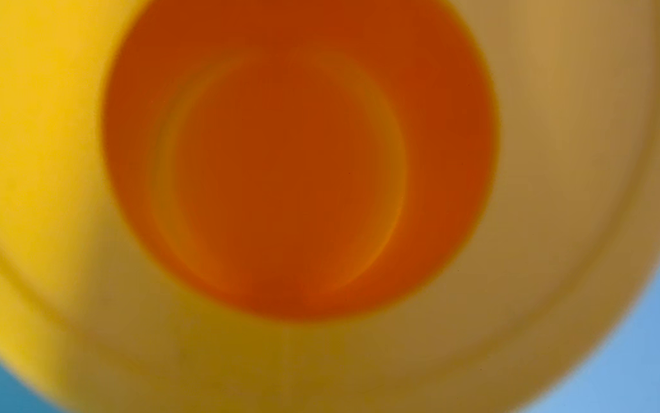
Prompt: Who is nearer to the camera, the point at (542, 406) or the point at (641, 244)?
(A) the point at (542, 406)
(B) the point at (641, 244)
Response: B

Prompt: Distance of the point at (618, 305) from the lens?
(A) 68 mm
(B) 44 mm
Response: A

Prompt: How far into the scene is the point at (573, 356), counting from the camera?
(A) 16 mm
(B) 8 mm
(C) 65 mm
(D) 32 mm
Response: C

Prompt: Distance from the point at (641, 244) to the point at (542, 376)?
(A) 47 mm
(B) 23 mm
Response: B

Prompt: The point at (542, 376): more than 31 mm from the lens or not?
(A) Yes
(B) No
Response: A

Prompt: how far is the point at (542, 406) from the point at (573, 356) in real life
(A) 461 mm
(B) 213 mm
Response: A

